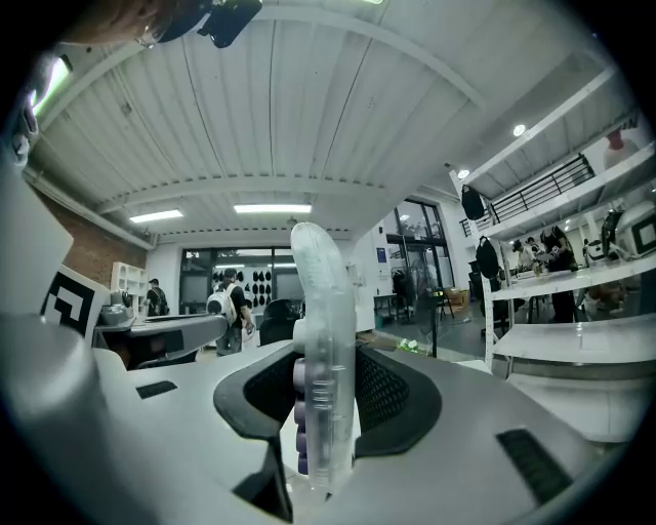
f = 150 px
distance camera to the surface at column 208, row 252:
350 cm.
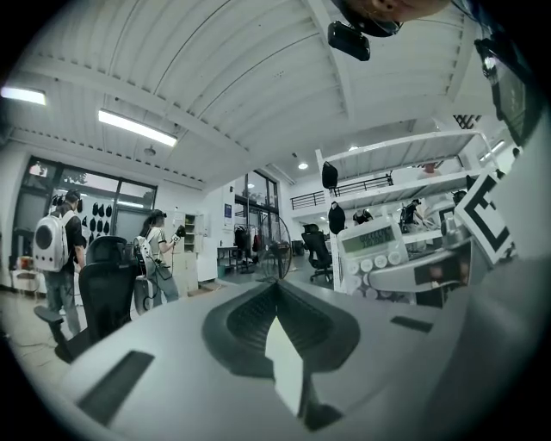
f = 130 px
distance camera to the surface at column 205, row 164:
258 cm.
